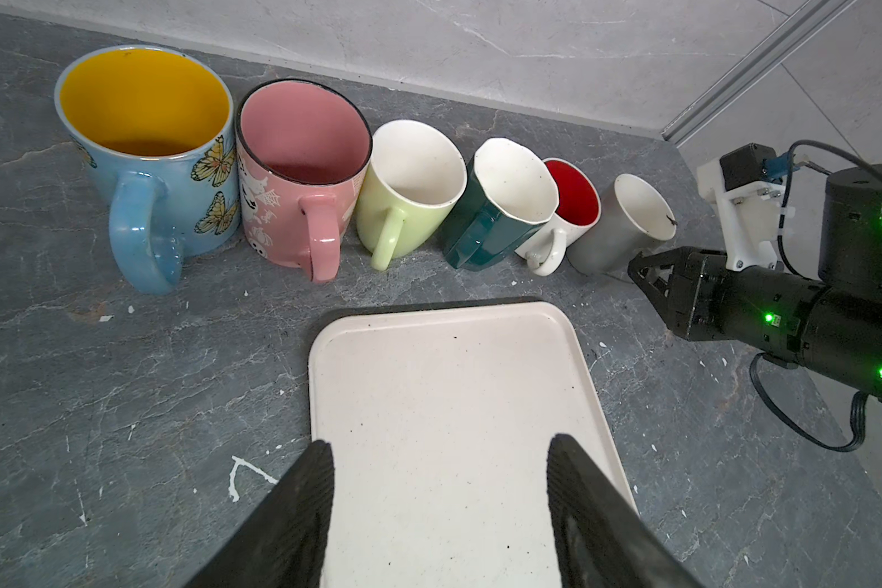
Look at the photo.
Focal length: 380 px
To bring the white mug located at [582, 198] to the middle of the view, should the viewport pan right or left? Right
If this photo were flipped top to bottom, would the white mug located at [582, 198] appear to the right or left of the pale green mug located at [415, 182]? Right
